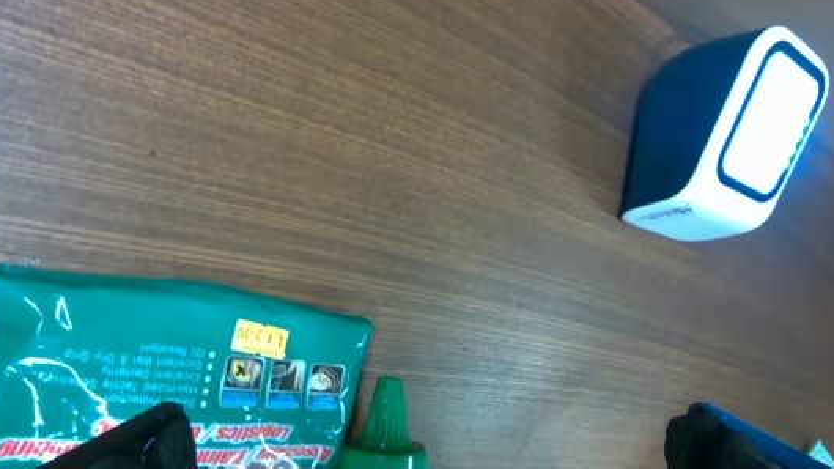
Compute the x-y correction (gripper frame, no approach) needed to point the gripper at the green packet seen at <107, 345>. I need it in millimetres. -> The sideways and vertical offset from the gripper's axis to the green packet seen at <107, 345> is 116 mm to the left and 37 mm down.
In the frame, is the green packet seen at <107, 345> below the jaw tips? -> No.
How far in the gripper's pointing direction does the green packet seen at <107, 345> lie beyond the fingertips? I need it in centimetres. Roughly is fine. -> The green packet seen at <107, 345> is 7 cm ahead.
